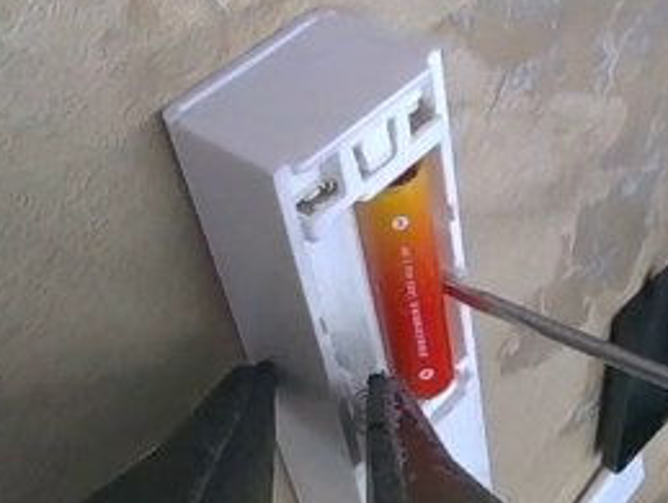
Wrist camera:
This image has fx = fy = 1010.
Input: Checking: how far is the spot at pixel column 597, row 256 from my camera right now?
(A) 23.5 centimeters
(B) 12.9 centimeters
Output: A
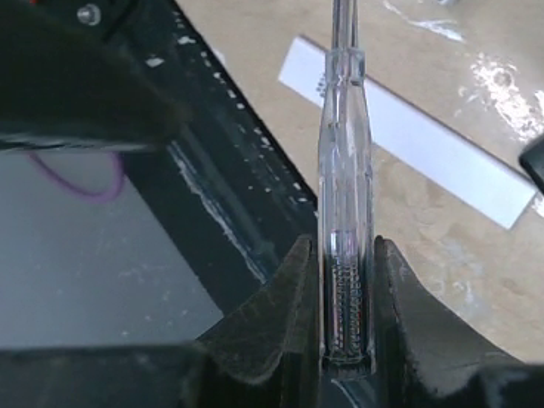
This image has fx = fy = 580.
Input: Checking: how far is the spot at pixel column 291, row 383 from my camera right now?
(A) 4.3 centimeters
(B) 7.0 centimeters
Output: B
